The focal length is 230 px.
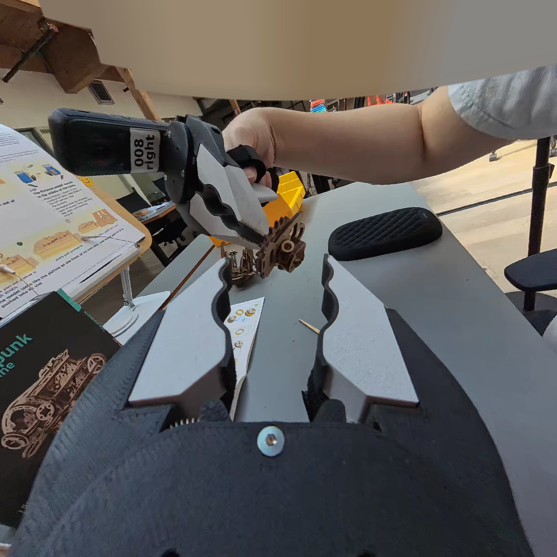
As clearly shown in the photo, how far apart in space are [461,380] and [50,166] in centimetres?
73.1

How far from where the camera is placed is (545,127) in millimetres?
226

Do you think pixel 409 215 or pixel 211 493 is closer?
pixel 211 493

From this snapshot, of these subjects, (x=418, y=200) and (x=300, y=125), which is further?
(x=418, y=200)

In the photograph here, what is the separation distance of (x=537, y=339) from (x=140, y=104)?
5501 millimetres

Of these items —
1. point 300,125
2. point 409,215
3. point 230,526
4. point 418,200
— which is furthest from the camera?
point 418,200

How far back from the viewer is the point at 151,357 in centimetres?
7.3

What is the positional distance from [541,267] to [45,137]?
6.283 meters

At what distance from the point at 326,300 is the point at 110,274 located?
0.492 m

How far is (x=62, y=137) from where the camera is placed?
0.165 meters

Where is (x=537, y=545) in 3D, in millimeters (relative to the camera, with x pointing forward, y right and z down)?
(126, 140, 145)

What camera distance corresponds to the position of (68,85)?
4003 mm

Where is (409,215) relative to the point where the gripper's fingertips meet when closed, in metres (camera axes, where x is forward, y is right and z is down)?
(0.267, 0.236, -0.098)

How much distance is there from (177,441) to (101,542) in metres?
0.016

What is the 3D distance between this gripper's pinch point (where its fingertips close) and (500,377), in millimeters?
212

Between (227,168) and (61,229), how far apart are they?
445mm

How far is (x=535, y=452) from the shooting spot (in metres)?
0.153

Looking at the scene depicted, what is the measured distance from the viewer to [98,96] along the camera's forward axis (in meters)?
4.584

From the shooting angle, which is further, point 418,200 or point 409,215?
point 418,200

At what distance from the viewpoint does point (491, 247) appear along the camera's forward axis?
130.5cm

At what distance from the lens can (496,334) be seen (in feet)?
0.724

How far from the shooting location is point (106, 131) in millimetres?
184

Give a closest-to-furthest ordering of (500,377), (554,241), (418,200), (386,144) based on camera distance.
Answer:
(500,377), (386,144), (418,200), (554,241)

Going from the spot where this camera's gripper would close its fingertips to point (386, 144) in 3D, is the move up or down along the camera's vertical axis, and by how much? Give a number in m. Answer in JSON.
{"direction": "up", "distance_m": 0.154}

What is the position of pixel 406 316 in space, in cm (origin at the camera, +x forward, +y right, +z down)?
(27.4, 15.1, 4.4)

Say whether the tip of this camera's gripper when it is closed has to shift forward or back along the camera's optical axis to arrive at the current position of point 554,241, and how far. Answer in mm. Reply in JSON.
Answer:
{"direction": "forward", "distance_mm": 1009}

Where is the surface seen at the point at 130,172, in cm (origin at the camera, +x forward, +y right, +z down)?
(22.0, -13.9, -10.0)
